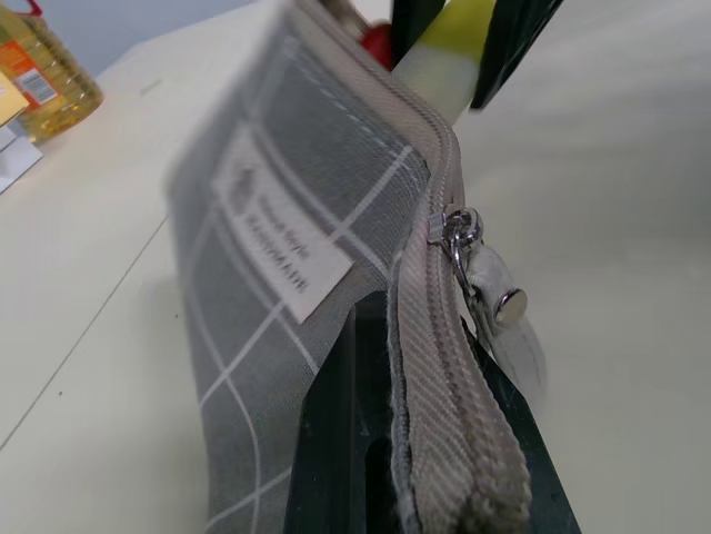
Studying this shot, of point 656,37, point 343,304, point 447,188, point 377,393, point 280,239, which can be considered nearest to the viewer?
point 377,393

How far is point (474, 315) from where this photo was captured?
0.08 m

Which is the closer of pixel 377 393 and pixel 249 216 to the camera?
pixel 377 393

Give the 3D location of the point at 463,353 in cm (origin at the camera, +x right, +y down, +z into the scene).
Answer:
(1.6, 1.2, 6.3)

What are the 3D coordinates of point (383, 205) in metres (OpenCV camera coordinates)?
(0.007, -0.015, 0.105)

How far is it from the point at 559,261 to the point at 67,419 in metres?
0.22

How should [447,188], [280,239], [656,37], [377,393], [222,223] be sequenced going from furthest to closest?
1. [656,37]
2. [222,223]
3. [280,239]
4. [447,188]
5. [377,393]

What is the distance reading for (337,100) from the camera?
12.2cm

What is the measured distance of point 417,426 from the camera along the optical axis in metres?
0.06

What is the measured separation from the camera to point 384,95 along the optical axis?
0.11 m

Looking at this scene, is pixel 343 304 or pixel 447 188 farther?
pixel 343 304

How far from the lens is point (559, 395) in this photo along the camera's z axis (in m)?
0.13

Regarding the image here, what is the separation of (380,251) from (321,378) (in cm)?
3.9

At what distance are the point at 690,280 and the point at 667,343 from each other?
25 mm

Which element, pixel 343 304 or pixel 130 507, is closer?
pixel 343 304

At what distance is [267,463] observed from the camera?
12.8 cm

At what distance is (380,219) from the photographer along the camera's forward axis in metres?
0.10

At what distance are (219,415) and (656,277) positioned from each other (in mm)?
152

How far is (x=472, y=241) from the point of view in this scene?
0.08m

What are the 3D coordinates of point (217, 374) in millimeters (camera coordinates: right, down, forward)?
(-50, 38, 160)

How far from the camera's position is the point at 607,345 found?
0.432 feet

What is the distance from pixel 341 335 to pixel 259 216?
0.08 meters

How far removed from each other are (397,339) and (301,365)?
0.186ft
